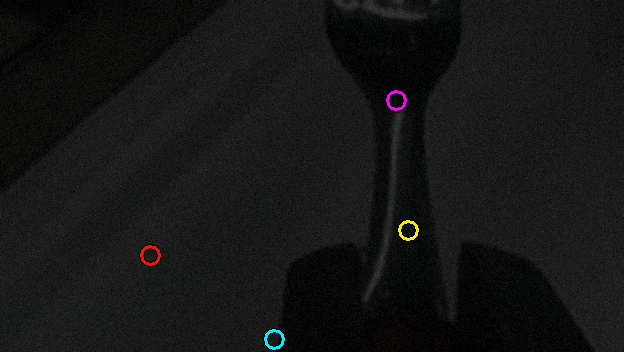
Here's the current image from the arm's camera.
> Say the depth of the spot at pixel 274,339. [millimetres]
Approx. 171 mm.
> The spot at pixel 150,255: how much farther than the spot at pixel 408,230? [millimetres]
Approx. 87 mm.
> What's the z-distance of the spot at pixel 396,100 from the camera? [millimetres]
Approx. 118 mm.
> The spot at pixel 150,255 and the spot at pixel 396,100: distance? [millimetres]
Approx. 89 mm.
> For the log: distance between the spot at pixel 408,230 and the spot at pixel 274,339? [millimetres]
Approx. 82 mm.
